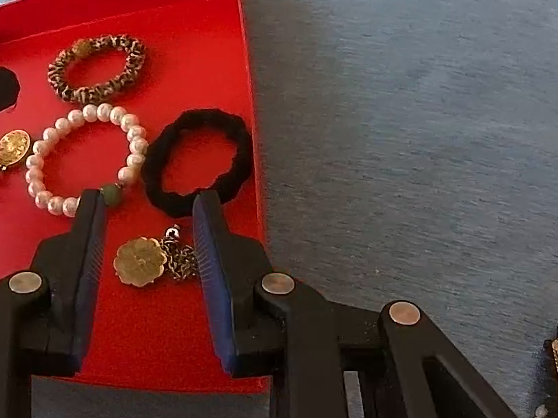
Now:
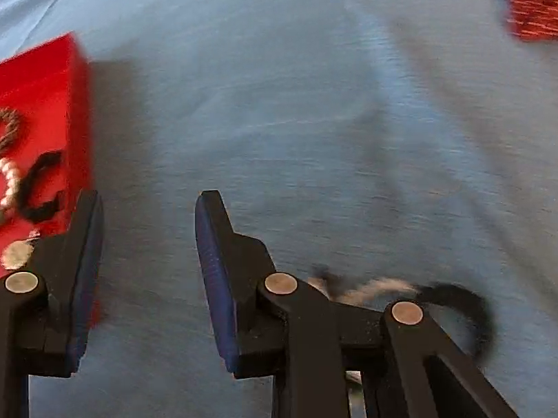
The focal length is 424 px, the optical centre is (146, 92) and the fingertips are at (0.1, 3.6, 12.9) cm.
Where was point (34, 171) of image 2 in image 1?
[172, 133]
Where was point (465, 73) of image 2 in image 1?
out of view
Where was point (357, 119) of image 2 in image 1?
out of view
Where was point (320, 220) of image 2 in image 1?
[557, 260]
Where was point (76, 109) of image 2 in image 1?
[249, 52]
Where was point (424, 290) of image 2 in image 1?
out of view
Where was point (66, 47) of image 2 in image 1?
out of view
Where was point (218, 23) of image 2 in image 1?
out of view
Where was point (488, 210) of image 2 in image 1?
out of view
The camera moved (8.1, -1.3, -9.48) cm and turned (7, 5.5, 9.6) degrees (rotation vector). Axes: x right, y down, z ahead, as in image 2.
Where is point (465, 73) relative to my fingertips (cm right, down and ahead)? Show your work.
Same point in image 1: out of view, so can't triangulate
Depth ≈ 21.5 cm
Right of the camera ≈ 20.5 cm
Down from the camera ≈ -1.2 cm
Offset = (right, down, depth) - fingertips = (20.5, -1.2, 21.5) - (0.1, 3.6, 12.9) = (20.4, -4.8, 8.6) cm
Between the fingers? no
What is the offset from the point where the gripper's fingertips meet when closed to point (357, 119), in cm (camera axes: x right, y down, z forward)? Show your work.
Same point in image 1: out of view, so can't triangulate
Depth ≈ 23.3 cm
Right of the camera ≈ 12.7 cm
Down from the camera ≈ 1.6 cm
Offset = (right, down, depth) - fingertips = (12.7, 1.6, 23.3) - (0.1, 3.6, 12.9) = (12.6, -2.0, 10.4) cm
Between the fingers? no
